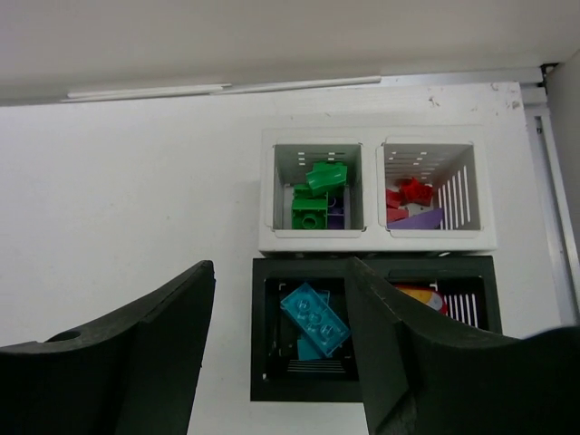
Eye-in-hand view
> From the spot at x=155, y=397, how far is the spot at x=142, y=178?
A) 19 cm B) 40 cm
B
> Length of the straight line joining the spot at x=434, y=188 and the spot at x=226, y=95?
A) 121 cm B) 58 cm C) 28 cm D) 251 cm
C
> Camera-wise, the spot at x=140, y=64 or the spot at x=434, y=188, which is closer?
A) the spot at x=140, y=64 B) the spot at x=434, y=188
B
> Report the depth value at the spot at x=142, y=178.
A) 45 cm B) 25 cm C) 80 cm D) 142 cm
A
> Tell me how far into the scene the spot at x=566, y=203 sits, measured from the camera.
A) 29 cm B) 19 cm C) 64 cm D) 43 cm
D
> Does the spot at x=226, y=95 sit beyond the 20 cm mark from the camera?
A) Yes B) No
A
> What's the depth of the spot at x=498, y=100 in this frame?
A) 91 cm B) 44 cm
B
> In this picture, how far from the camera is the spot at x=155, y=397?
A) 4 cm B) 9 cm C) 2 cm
B
